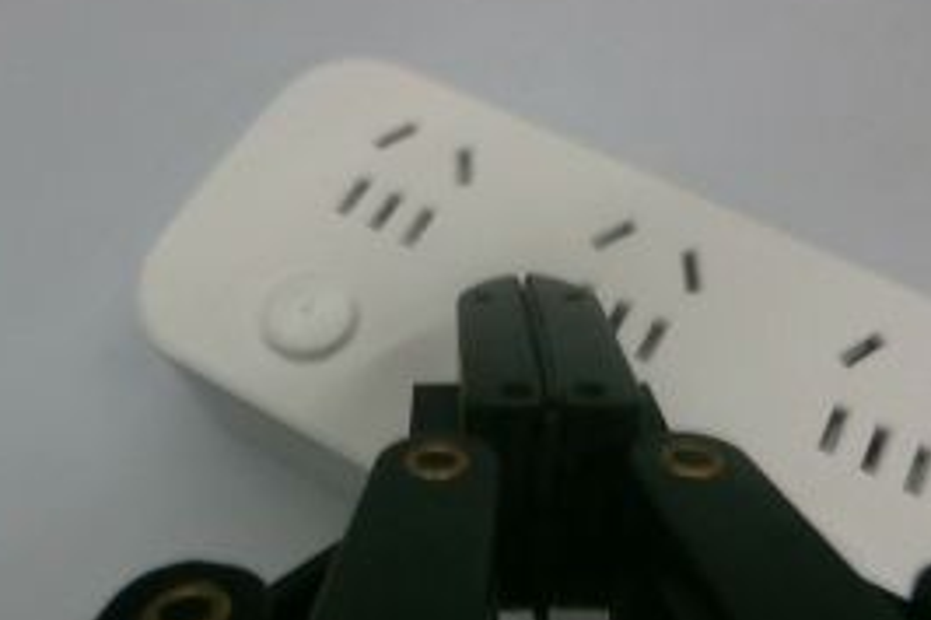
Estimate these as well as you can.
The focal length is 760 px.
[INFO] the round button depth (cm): 11
